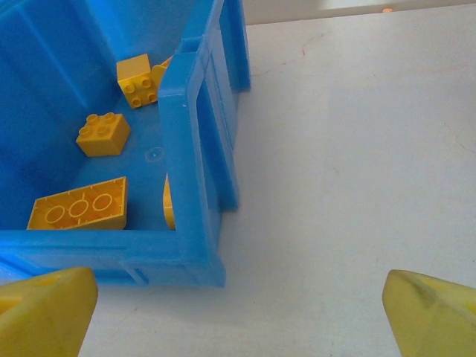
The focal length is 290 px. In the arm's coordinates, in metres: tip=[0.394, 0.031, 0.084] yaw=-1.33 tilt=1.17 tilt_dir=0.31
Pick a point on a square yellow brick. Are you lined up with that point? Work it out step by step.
Square yellow brick: at (137, 85)
Where the gripper would land if lowered straight down: (260, 334)
Offset right in the image ≈ -0.104 m
Offset up in the image ≈ 0.206 m
Image right, in the arm's axes = (cos(yaw), sin(yaw)) = (cos(-1.33), sin(-1.33)) = (0.238, -0.971)
Image up, in the arm's axes = (-sin(yaw), cos(yaw)) = (0.971, 0.238)
Move = offset right × image right + offset up × image up = -0.104 × (0.238, -0.971) + 0.206 × (0.971, 0.238) = (0.175, 0.150) m
Goal = tip + move = (0.394, 0.031) + (0.175, 0.150) = (0.569, 0.181) m
Distance to move = √(0.175² + 0.150²) = 0.230 m
Lined up (within 0.02 m)? 0.230 ≥ 0.02, so no
